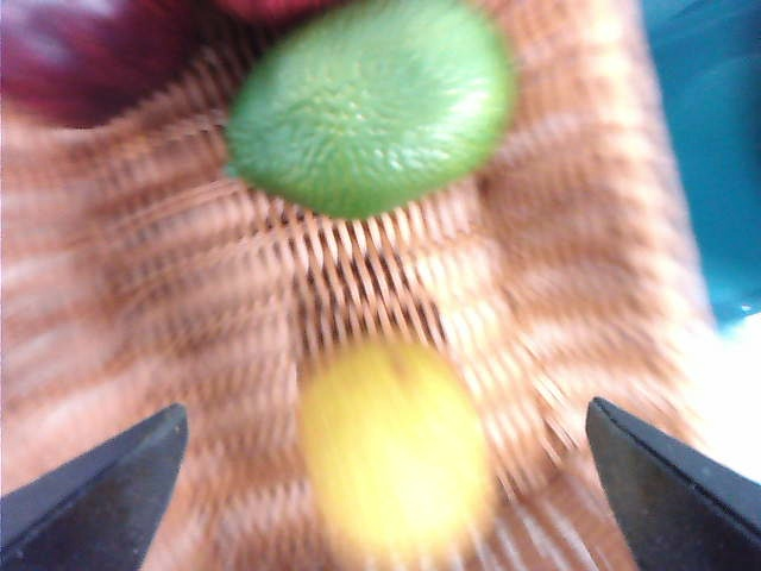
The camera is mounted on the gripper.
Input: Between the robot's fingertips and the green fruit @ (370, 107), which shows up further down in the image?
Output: The robot's fingertips.
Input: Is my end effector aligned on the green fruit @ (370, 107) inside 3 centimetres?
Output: No.
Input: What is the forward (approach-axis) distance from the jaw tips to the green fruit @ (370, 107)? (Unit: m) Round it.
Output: About 0.05 metres.
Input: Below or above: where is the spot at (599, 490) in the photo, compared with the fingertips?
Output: Below.
